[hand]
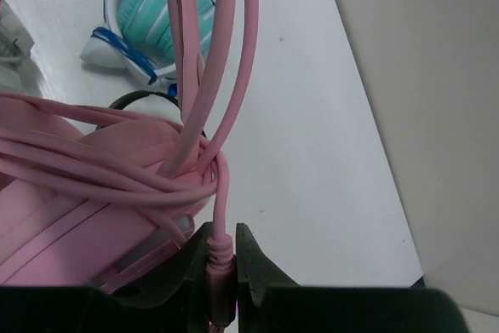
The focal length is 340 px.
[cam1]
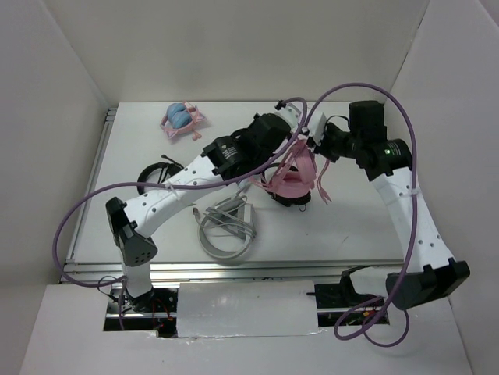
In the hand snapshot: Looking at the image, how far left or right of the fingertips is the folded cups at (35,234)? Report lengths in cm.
Left 7.4 centimetres
